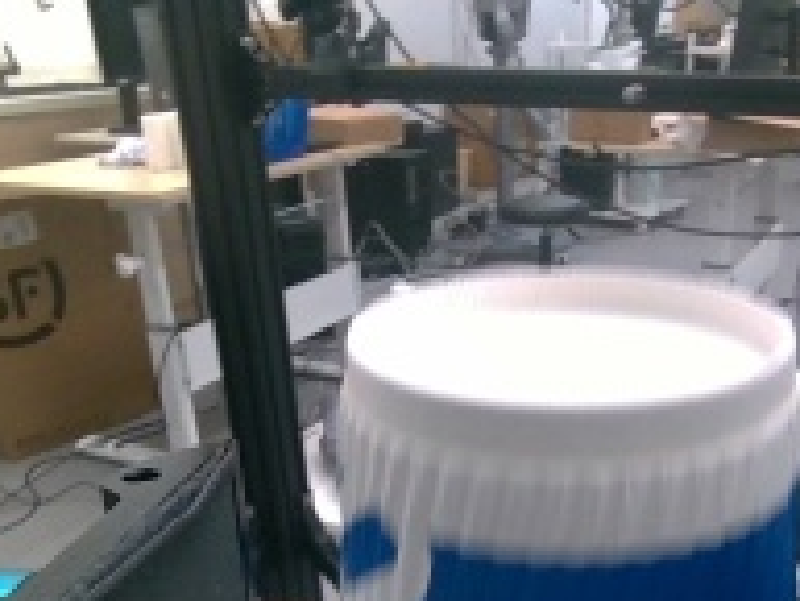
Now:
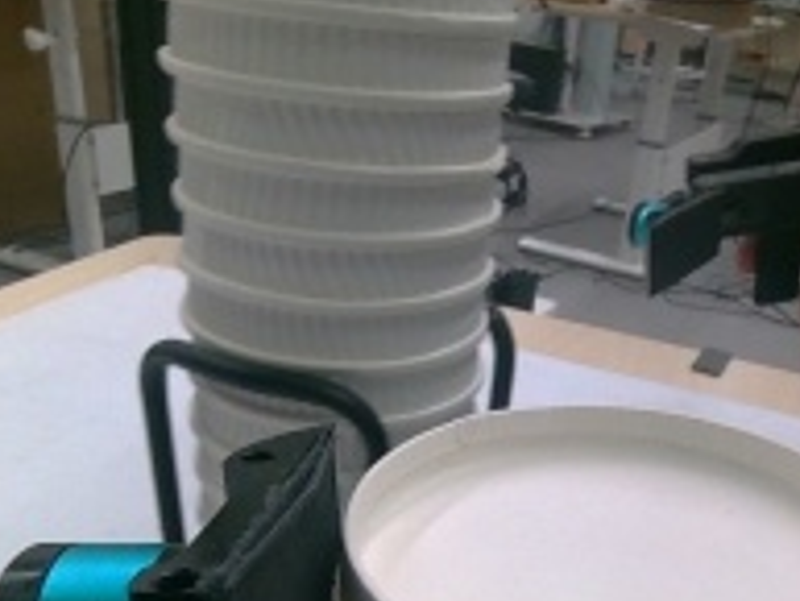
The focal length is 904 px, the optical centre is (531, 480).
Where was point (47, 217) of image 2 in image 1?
[143, 408]
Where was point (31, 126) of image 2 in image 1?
[123, 323]
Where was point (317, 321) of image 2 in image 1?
out of view
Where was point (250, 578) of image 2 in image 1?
on the gripper
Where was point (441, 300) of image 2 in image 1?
out of view
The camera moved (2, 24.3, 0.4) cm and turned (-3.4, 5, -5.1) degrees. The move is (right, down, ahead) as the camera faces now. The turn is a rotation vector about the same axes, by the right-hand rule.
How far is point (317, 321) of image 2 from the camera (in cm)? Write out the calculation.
In image 1: out of view, so can't triangulate
Depth: about 20.2 cm
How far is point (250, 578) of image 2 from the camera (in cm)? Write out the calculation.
In image 1: it moves with the camera, so can't triangulate
Depth: about 7.5 cm
